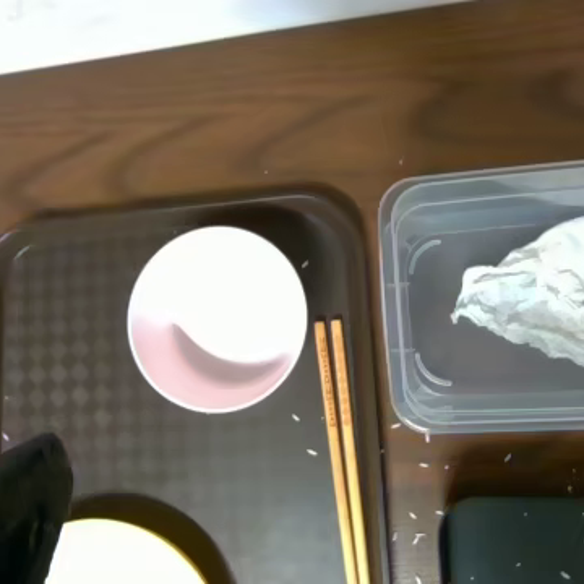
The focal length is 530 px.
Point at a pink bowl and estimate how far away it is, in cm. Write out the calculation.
Pixel: (218, 317)
Opposite edges: (218, 227), (218, 412)
Apparent size = 412 - 227 = 185 px
Physical size ~ 12.3 cm
Distance from the camera = focal length * physical size / apparent size = 530 * 12.3 / 185 = 35.2 cm
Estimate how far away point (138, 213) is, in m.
0.406
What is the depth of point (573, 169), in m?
0.333
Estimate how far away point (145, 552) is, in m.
0.367
